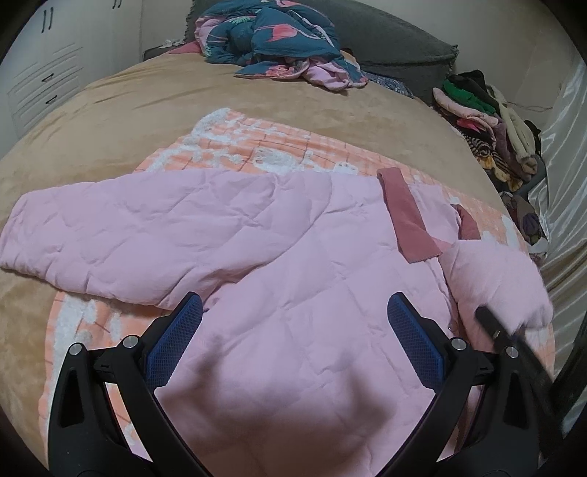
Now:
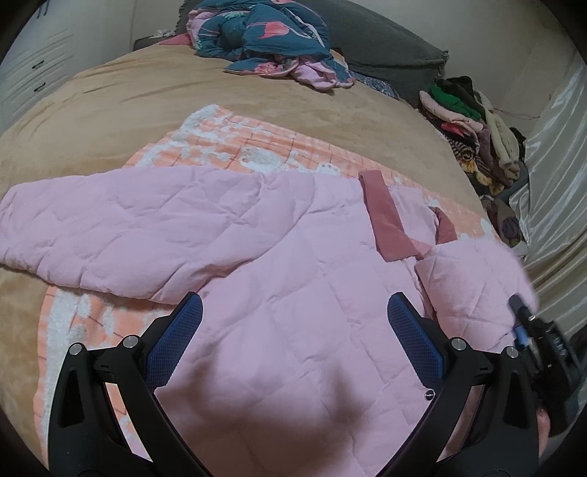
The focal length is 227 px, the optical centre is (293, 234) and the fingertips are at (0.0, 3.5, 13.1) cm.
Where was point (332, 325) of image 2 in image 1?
[350, 332]
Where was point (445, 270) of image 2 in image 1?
[466, 271]
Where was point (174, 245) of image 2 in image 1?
[182, 249]
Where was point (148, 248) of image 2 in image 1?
[154, 252]
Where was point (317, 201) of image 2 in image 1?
[335, 201]
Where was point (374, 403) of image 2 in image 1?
[395, 415]
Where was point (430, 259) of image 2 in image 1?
[450, 260]
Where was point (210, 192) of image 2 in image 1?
[220, 194]
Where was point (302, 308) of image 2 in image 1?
[319, 315]
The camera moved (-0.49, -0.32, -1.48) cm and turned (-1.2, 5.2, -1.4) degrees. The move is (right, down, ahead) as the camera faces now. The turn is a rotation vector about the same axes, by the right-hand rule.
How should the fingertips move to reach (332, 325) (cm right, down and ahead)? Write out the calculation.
In image 1: (350, 332)
Lens distortion: small
With the camera's turn undone = (350, 332) rotated by (1.2, -5.2, 1.4) degrees = (326, 326)
Shift in x = 326 - 332 = -6 px, too small to triangulate
Depth by eye ~ 20.7 cm
Right of the camera ~ 3.9 cm
Down from the camera ~ 8.9 cm
Offset = (right, down, depth) - fingertips = (3.9, 8.9, 20.7) - (0.0, 3.5, 13.1) = (3.9, 5.4, 7.6) cm
If I closed now, would that point be between the fingertips? no
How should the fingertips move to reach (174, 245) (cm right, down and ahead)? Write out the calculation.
In image 1: (182, 249)
Lens distortion: too large to triangulate
Depth by eye ~ 19.0 cm
Right of the camera ~ -11.0 cm
Down from the camera ~ 1.0 cm
Offset = (right, down, depth) - fingertips = (-11.0, 1.0, 19.0) - (0.0, 3.5, 13.1) = (-11.0, -2.5, 5.9) cm
If I closed now, would that point be between the fingertips? no
